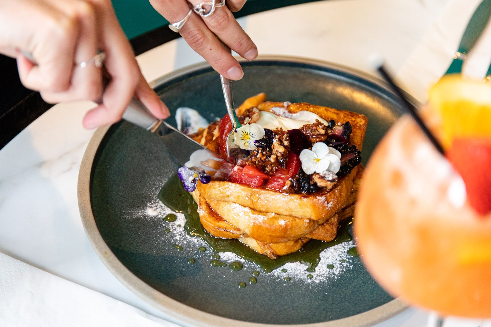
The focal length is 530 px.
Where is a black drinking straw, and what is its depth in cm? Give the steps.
Location: (409, 107)
Edge pixels: (377, 64), (443, 155)
Size in pixels = sqrt((443 - 377)**2 + (155 - 64)**2) = 112 px
Actual size ~ 5.0 cm
Depth = focal length * actual size / size in pixels = 530 * 5.0 / 112 = 23.7 cm
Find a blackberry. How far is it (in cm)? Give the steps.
Location: (348, 157)
Edge pixels: (346, 174), (349, 145)
Size in pixels = sqrt((349 - 346)**2 + (174 - 145)**2) = 29 px
Actual size ~ 2.4 cm
Depth = focal length * actual size / size in pixels = 530 * 2.4 / 29 = 43.9 cm
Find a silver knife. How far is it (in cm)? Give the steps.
Location: (172, 139)
Edge pixels: (22, 50), (227, 174)
Size in pixels = sqrt((227 - 22)**2 + (174 - 50)**2) = 240 px
Actual size ~ 18.4 cm
Depth = focal length * actual size / size in pixels = 530 * 18.4 / 240 = 40.6 cm
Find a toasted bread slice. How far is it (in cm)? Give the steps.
Location: (292, 201)
Edge pixels: (208, 200), (364, 136)
Size in pixels = sqrt((364 - 208)**2 + (200 - 136)**2) = 169 px
Actual size ~ 13.5 cm
Depth = focal length * actual size / size in pixels = 530 * 13.5 / 169 = 42.3 cm
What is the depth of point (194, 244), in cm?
42.3
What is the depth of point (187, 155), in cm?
41.7
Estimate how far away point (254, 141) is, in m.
0.427
